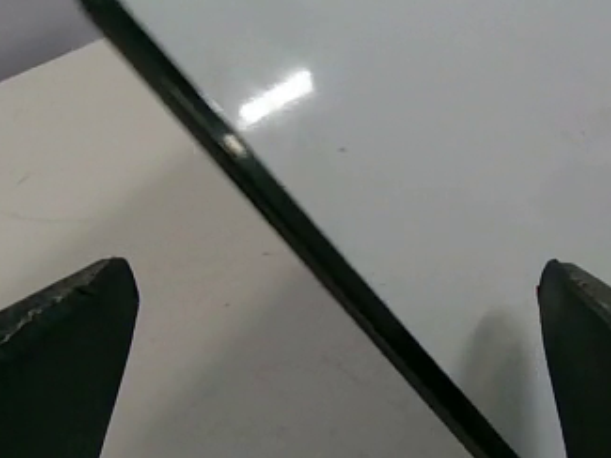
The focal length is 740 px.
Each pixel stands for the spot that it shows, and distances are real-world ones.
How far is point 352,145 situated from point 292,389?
0.519 feet

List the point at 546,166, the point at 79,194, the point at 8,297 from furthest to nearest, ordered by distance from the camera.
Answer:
the point at 79,194 → the point at 8,297 → the point at 546,166

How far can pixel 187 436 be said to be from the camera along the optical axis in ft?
0.911

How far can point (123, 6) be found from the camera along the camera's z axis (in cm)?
13.9

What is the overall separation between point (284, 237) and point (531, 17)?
10.2 cm

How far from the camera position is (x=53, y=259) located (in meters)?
0.337

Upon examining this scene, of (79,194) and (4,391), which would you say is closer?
(4,391)

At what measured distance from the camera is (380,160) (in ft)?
0.518

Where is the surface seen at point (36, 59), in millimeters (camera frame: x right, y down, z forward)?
(-160, -102, 448)

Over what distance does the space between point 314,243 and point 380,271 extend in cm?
1.5

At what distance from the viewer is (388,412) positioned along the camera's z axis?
0.930 feet

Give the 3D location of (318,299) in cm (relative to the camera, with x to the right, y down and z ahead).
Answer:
(0.6, 3.0, 32.1)

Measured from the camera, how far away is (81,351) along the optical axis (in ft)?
0.425

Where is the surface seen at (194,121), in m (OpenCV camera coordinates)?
(-0.021, -0.021, 0.141)

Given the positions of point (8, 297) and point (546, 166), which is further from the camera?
point (8, 297)

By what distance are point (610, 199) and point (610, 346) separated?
0.094m

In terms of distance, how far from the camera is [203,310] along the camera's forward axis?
1.039 feet

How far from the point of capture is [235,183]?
14.3 cm

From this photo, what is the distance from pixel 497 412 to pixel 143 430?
0.547 ft

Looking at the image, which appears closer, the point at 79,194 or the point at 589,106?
the point at 589,106

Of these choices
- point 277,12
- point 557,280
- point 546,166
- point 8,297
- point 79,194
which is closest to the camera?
point 557,280

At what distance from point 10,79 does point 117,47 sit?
32.3 centimetres

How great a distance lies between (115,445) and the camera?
27.6 cm
